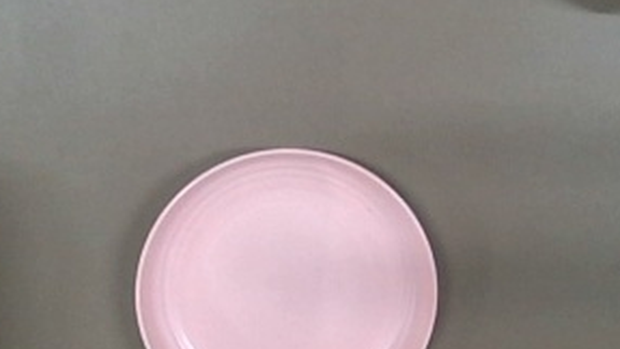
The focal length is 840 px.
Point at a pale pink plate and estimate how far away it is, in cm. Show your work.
Location: (287, 294)
Edges: (134, 294), (438, 294)
Size in the image = 438 - 134 = 304 px
Physical size ≈ 20.2 cm
Depth = focal length × physical size / size in the image = 840 × 20.2 / 304 = 55.8 cm
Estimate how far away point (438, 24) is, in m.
0.545
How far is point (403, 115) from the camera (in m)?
0.555
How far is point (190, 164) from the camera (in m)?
0.553
